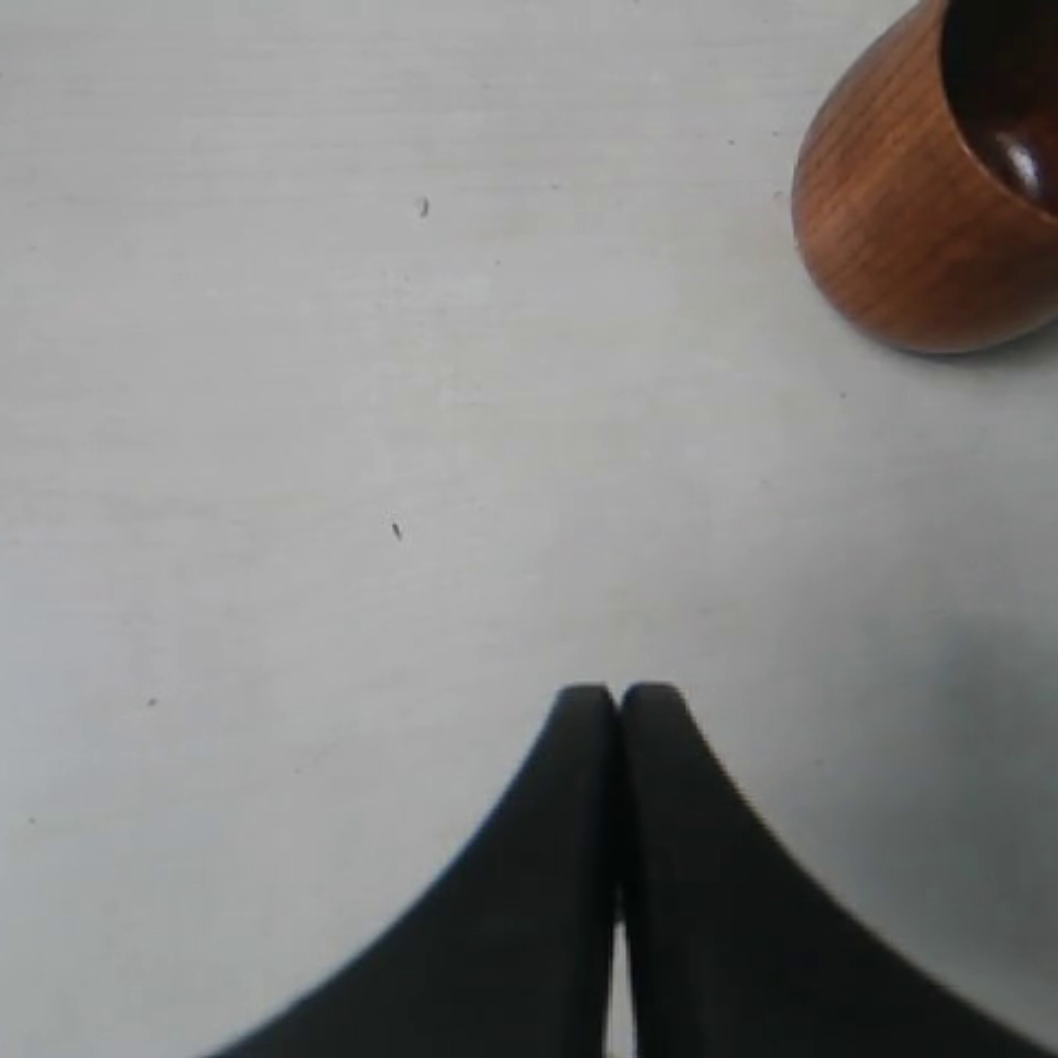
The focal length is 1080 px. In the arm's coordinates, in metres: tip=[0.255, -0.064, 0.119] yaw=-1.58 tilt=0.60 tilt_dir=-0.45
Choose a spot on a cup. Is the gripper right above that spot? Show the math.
Cup: pixel (929, 241)
Going straight down, the gripper lands at: (456, 722)
Error right in the image ≈ 0.088 m
Error up in the image ≈ 0.099 m
Image right, in the arm's axes = (cos(yaw), sin(yaw)) = (cos(-1.58), sin(-1.58)) = (-0.009, -1.000)
Image up, in the arm's axes = (-sin(yaw), cos(yaw)) = (1.000, -0.009)
Move = error right × image right + error up × image up = 0.088 × (-0.009, -1.000) + 0.099 × (1.000, -0.009) = (0.098, -0.089) m
New position = tip + move = (0.255, -0.064) + (0.098, -0.089) = (0.353, -0.153) m
Length of the move = √(0.098² + (-0.089)²) = 0.132 m
Lined up (within 0.02 m)? 0.132 ≥ 0.02, so no
